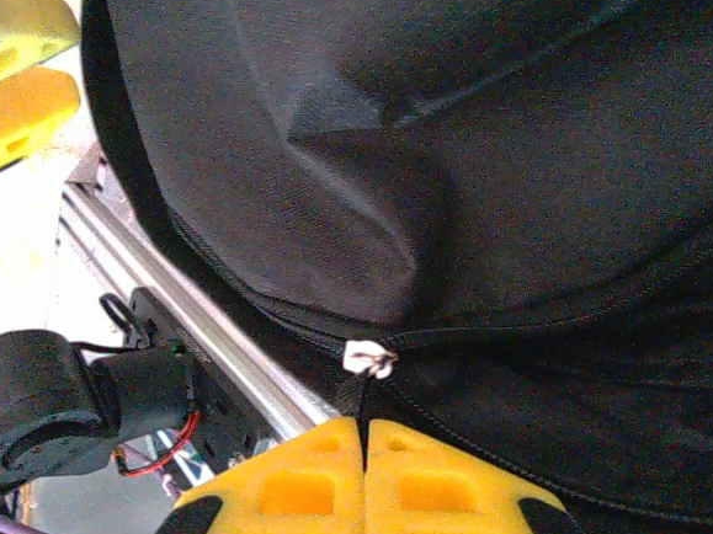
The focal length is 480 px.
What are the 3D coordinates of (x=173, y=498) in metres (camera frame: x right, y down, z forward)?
(-0.166, 0.211, 0.440)

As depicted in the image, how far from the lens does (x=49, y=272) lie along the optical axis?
1.955ft

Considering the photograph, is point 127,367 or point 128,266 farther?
point 128,266

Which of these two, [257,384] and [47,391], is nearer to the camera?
[47,391]

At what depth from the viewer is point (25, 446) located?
0.268 metres

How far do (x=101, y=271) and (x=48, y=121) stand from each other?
34.2cm

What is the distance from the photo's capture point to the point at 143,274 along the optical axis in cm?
43.9

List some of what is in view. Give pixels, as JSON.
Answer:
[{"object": "white zip slider", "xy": [367, 359]}]

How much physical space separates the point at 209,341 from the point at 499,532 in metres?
0.340

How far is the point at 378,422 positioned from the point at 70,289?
588 millimetres

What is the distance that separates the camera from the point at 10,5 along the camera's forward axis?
140 millimetres

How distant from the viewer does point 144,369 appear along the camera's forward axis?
1.131 feet

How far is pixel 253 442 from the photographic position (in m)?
0.328

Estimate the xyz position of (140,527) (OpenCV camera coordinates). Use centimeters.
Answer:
(-21.3, 25.7, 47.8)

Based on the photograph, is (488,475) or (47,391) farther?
(47,391)

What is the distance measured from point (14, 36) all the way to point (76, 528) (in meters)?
0.654

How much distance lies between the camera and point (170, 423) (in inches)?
14.05

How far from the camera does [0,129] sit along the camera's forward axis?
0.598 feet
